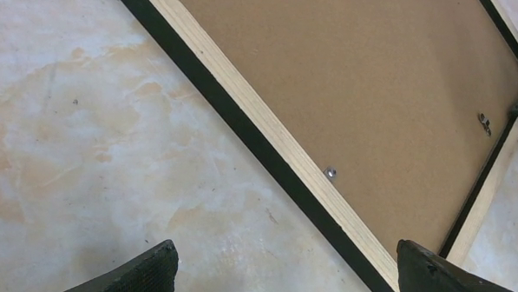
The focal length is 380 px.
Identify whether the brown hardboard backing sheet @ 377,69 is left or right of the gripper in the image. right
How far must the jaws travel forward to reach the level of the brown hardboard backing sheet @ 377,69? 6.7 inches
